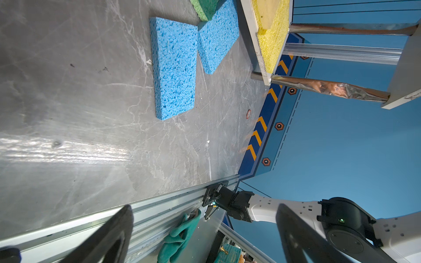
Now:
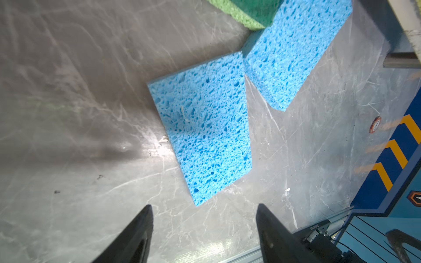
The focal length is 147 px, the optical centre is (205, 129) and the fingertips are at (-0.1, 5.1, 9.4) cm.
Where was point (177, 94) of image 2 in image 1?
[167, 31]
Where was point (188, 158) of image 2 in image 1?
[165, 77]
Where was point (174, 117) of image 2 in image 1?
[163, 45]
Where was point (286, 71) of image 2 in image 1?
[214, 50]
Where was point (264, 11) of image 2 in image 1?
[209, 11]
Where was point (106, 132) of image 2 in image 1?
[119, 36]
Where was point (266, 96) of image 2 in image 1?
[204, 62]
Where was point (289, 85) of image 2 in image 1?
[215, 60]
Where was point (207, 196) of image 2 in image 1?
[169, 115]
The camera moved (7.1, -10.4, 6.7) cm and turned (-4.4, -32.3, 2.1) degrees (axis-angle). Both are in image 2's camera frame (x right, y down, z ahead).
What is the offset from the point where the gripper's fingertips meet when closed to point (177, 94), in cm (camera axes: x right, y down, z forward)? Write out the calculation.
In image 1: (167, 31)
Lens distortion: small, but non-square pixels can throw off triangulation
Depth: about 10.4 cm
Right of the camera: about -2.0 cm
Down from the camera: about -2.3 cm
From the fingertips = (right, down, depth) - fingertips = (-2.0, -2.3, 10.4) - (-0.1, 5.1, 9.4) = (-1.9, -7.4, 1.0) cm
Between the fingers? no
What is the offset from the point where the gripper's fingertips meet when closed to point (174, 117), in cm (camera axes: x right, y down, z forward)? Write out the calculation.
In image 1: (163, 45)
Lens distortion: small, but non-square pixels can throw off triangulation
Depth: about 10.8 cm
Right of the camera = (x - centre x) * depth / focal length = (174 - 205) * 10.8 / 147 = -2.3 cm
Down from the camera = (y - centre y) * depth / focal length = (117 - 129) * 10.8 / 147 = -0.9 cm
From the fingertips = (right, down, depth) - fingertips = (-2.3, -0.9, 10.8) - (-0.1, 5.1, 9.4) = (-2.2, -6.0, 1.4) cm
Between the fingers? no
